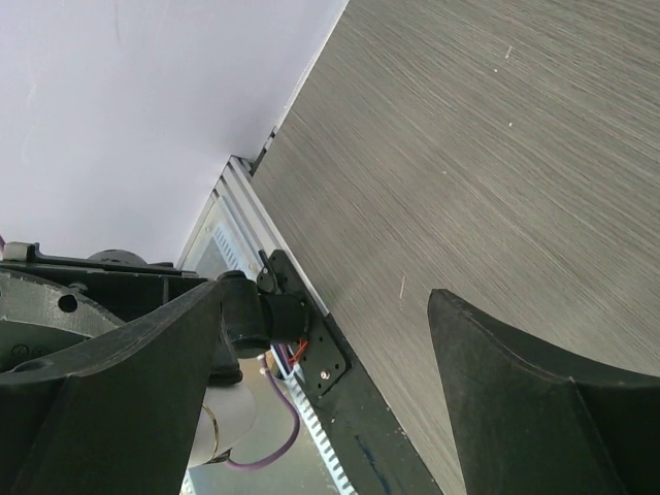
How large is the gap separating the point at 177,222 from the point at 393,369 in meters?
0.491

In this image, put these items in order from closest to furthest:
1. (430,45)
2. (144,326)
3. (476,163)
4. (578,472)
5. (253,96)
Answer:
1. (578,472)
2. (144,326)
3. (476,163)
4. (430,45)
5. (253,96)

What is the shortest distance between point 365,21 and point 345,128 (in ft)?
0.429

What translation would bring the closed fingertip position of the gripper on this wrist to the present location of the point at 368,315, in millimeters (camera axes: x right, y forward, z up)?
(45, 307, -59)

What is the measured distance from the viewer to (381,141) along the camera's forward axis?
1.504ft

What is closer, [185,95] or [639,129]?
[639,129]

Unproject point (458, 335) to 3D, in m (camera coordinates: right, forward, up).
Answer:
(0.036, 0.115, -0.025)

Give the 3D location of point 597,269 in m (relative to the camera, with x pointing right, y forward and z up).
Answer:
(0.202, 0.303, -0.017)

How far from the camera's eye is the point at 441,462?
15.02 inches

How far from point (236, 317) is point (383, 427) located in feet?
0.640

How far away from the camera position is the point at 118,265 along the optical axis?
20.4 cm

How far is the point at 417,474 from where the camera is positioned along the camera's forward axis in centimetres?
39.6

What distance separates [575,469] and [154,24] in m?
0.582

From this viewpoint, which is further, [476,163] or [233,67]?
[233,67]

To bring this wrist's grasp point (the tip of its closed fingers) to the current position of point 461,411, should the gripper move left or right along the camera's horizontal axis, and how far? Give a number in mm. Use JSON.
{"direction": "right", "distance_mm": 39}

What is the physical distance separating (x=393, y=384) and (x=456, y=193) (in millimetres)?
208

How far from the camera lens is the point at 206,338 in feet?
0.433

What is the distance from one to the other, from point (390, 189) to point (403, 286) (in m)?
0.107

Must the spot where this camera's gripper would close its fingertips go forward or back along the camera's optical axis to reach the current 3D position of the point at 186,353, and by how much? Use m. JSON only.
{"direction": "back", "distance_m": 0.036}

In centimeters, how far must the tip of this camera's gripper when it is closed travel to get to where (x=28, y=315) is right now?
12.6

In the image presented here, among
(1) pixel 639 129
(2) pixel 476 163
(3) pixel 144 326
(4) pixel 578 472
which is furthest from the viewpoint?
(2) pixel 476 163

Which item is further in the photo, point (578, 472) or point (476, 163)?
point (476, 163)

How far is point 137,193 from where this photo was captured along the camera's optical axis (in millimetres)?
645

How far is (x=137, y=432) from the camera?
3.38 inches

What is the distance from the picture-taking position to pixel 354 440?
0.454m

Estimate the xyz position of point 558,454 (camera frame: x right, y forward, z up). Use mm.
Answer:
(38, 66, -34)

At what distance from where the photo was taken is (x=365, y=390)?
449 mm
